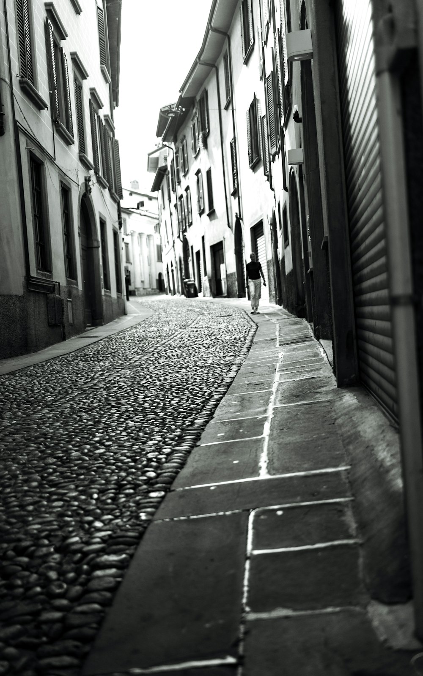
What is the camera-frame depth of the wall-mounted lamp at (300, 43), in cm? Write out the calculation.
Edge pixels: (299, 30), (299, 61)
Real size across the view ≈ 27.8 cm
Apparent size = 61 - 30 = 31 px
Focal length ≈ 660 px
Depth = focal length * real size / apparent size = 660 * 27.8 / 31 = 591.9 cm
